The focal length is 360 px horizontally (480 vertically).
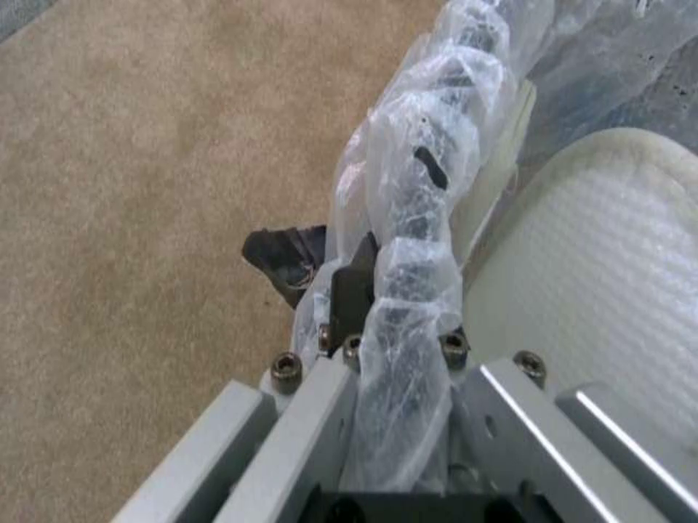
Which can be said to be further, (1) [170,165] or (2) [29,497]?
(1) [170,165]

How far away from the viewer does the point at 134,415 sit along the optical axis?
338 millimetres

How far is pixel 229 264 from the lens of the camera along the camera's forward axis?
41.9cm

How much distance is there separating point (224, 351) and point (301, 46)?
407 millimetres

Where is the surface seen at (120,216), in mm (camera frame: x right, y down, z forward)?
(-267, -43, 412)

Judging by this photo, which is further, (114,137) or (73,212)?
(114,137)

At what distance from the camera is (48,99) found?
1.479ft

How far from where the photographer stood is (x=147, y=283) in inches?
15.33

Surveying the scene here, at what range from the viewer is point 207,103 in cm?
50.4

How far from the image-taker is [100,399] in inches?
13.25

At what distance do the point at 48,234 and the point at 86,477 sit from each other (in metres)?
0.207

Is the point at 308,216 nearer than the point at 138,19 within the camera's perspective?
Yes

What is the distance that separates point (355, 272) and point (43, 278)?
0.399 m

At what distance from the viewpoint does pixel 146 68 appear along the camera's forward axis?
50.3cm

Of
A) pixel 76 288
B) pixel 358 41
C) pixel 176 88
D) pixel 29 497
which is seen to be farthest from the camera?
pixel 358 41

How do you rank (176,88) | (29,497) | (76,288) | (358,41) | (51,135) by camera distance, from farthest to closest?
(358,41) → (176,88) → (51,135) → (76,288) → (29,497)

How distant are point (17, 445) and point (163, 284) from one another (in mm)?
158

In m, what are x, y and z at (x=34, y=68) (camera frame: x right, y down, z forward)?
(-0.415, -0.195, 0.464)

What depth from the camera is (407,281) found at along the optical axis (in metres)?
0.107

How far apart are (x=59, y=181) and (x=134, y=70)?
163 mm

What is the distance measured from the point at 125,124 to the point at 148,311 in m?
0.210

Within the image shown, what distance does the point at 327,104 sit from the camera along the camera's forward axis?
1.820 ft

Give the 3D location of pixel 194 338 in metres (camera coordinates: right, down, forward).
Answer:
(-0.165, 0.059, 0.379)
